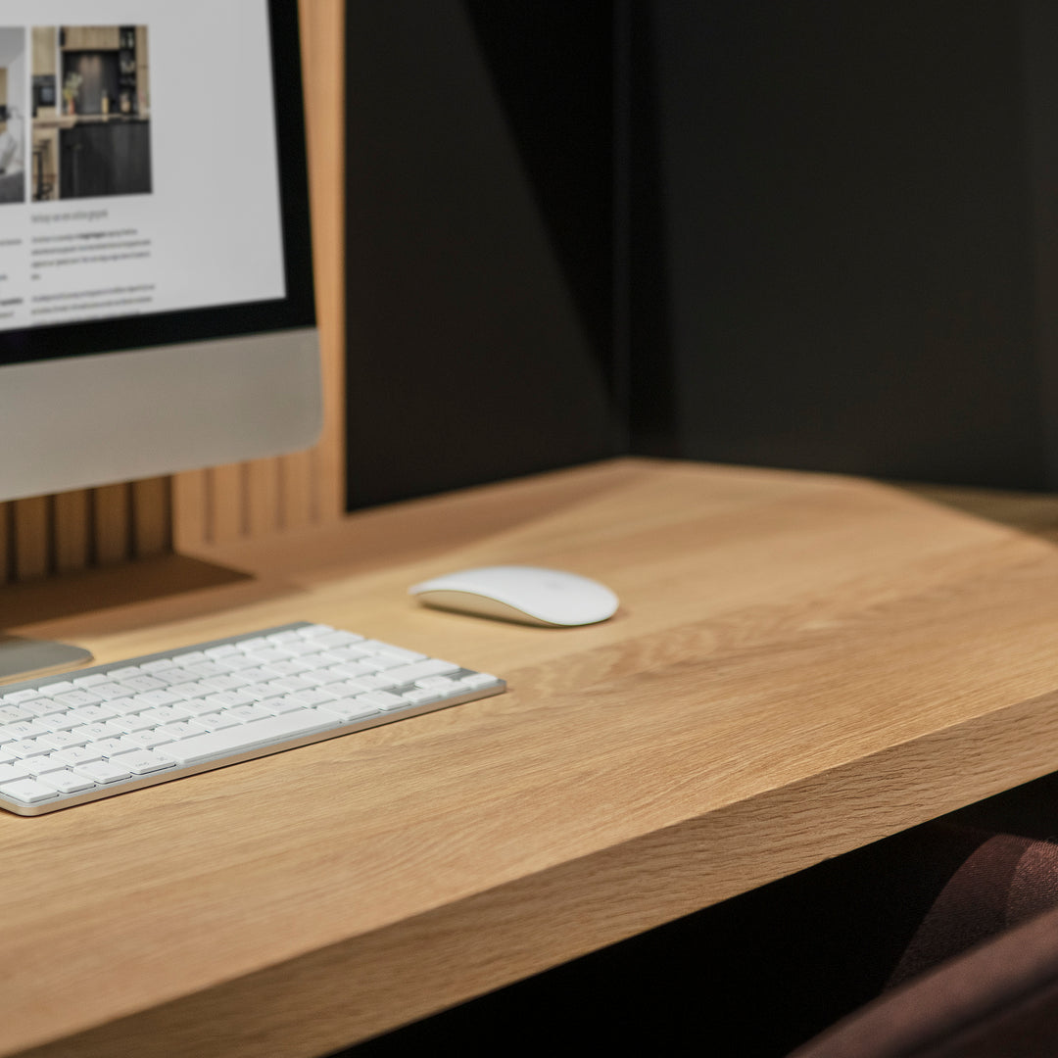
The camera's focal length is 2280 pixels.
Q: Depth of the keyboard key near 248,737 from the viewer?
(1) 2086 millimeters
(2) 956 millimeters
A: (2)
Q: Depth of the point at 21,225 from the viewer?
(1) 4799 millimeters
(2) 2280 millimeters
(3) 1083 millimeters
(4) 514 millimeters
A: (3)
Q: Depth of the white computer mouse from the viewer?
(1) 3450 millimeters
(2) 660 millimeters
(3) 1987 millimeters
(4) 1145 millimeters
A: (4)
Q: Depth of the point at 479,382 from the viewer?
(1) 1600 millimeters
(2) 776 millimeters
(3) 376 millimeters
(4) 3301 millimeters
A: (1)
Q: Depth of the point at 533,672 from the viewer?
(1) 1645 millimeters
(2) 1065 millimeters
A: (2)
Q: Depth of the point at 1016,10 from the viewer?
(1) 6163 millimeters
(2) 1456 millimeters
(3) 3810 millimeters
(4) 2355 millimeters
A: (2)
Q: distance from the white computer mouse near 520,596 to the keyboard key near 248,737?
(1) 227 millimeters
(2) 718 millimeters
(3) 404 millimeters
A: (1)
